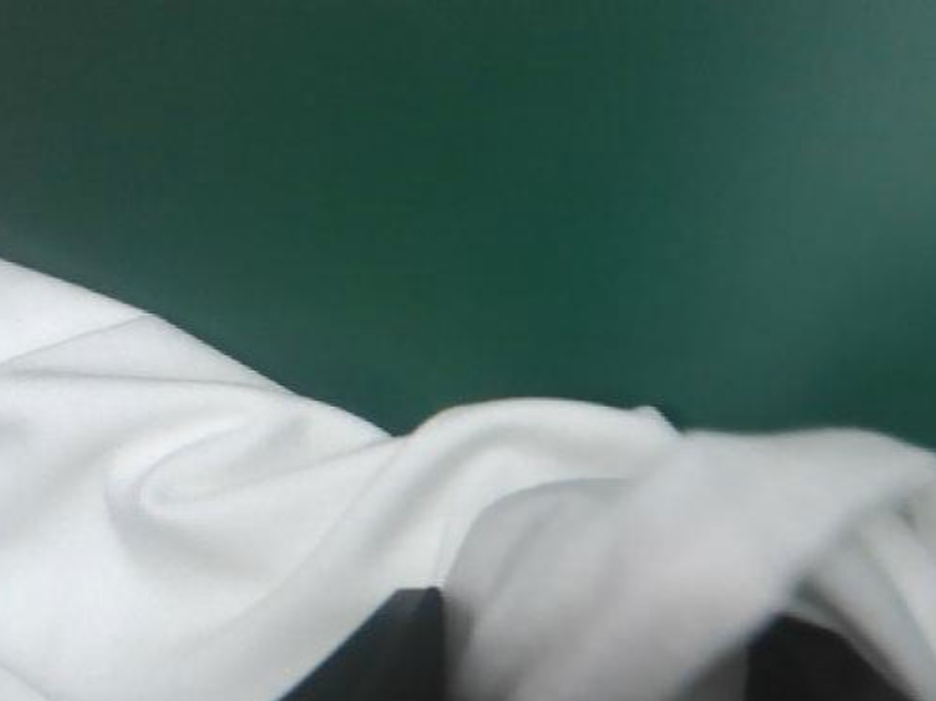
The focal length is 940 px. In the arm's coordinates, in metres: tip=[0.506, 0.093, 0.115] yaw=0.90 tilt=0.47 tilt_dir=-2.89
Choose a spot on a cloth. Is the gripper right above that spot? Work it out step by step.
Cloth: pixel (194, 523)
Going straight down, the gripper lands at: (597, 658)
Gap right in the image ~ -0.080 m
Gap up in the image ~ 0.008 m
Image right, in the arm's axes = (cos(yaw), sin(yaw)) = (cos(0.90), sin(0.90)) = (0.622, 0.783)
Image up, in the arm's axes = (-sin(yaw), cos(yaw)) = (-0.783, 0.622)
Move = gap right * image right + gap up * image up = -0.080 * (0.622, 0.783) + 0.008 * (-0.783, 0.622) = (-0.056, -0.058) m
Goal = tip + move = (0.506, 0.093) + (-0.056, -0.058) = (0.450, 0.035) m
Distance to move = sqrt((-0.056)**2 + (-0.058)**2) = 0.081 m
Lined up (within 0.02 m)? 0.081 >= 0.02, so no
